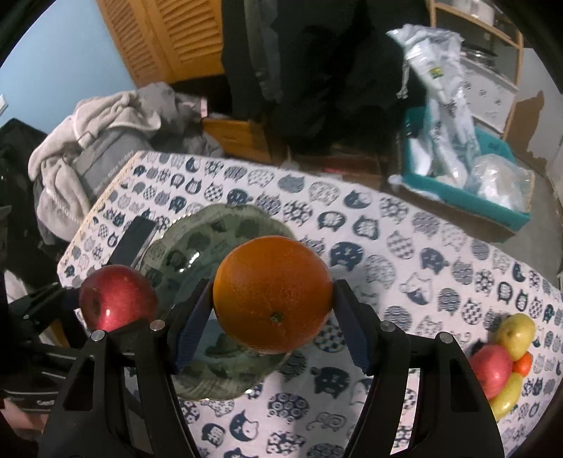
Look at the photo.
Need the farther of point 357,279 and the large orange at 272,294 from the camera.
point 357,279
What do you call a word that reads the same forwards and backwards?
A palindrome
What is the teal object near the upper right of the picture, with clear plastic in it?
A teal bin or tray
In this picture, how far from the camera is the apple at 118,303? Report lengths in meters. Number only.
0.11
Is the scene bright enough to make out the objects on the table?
Yes, the lighting is bright enough to see the objects on the table clearly.
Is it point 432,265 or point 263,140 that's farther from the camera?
point 263,140
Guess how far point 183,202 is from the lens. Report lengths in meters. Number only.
0.38
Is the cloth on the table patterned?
Yes, it has a repeating pattern on a white background.
